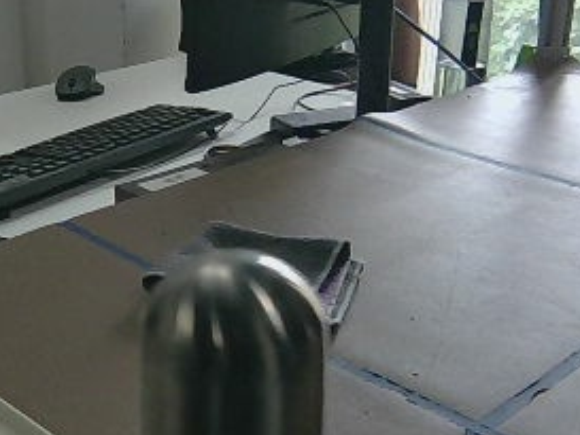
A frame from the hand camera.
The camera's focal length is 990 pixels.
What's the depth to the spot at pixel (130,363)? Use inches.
24.0
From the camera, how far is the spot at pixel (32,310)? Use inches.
26.3
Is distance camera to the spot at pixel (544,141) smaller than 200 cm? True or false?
true
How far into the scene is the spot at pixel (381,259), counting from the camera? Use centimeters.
77.5
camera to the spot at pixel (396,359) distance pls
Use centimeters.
63.5
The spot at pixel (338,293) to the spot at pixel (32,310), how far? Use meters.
0.213
